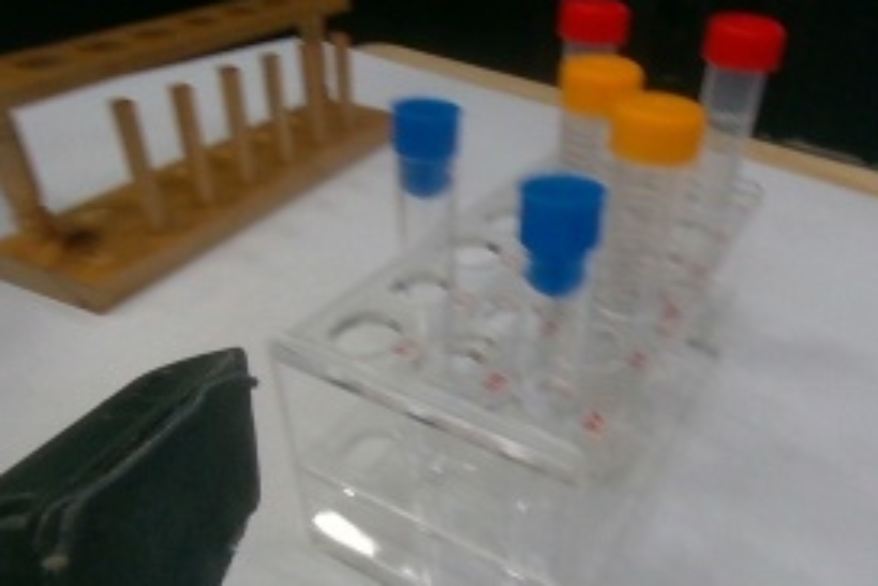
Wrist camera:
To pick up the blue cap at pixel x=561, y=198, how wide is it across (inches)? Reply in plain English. The physical width of the blue cap at pixel x=561, y=198 comes out to 0.6 inches.
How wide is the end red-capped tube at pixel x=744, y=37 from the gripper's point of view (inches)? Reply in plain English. The width across the end red-capped tube at pixel x=744, y=37 works out to 0.9 inches.
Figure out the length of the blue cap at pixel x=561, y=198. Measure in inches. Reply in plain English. Measured along its longest side, the blue cap at pixel x=561, y=198 is about 0.9 inches.
